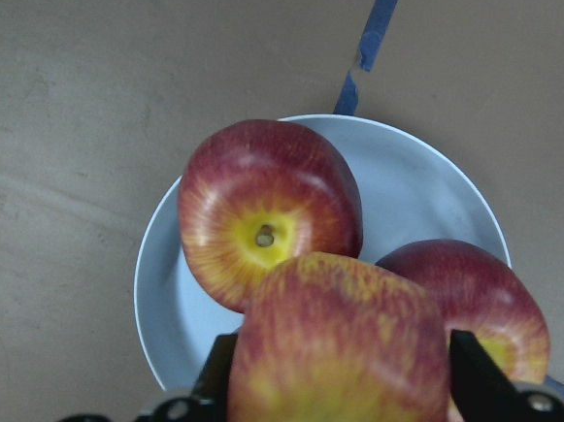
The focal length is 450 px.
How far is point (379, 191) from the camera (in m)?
0.22
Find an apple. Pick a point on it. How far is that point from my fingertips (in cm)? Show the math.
Where the fingertips would meet: pixel (343, 352), depth ≈ 16.0 cm
Apple: pixel (270, 193), depth ≈ 15.7 cm
Ahead = object depth - fingertip depth = 15.7 - 16.0 = -0.3 cm
Right of the fingertips ≈ -2.6 cm
Down from the fingertips ≈ -5.7 cm
Total distance = √(ahead² + right² + down²) = √((-0.3)² + (-2.6)² + (-5.7)²) = 6.3 cm
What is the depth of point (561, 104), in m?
0.22
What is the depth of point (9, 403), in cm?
25.2
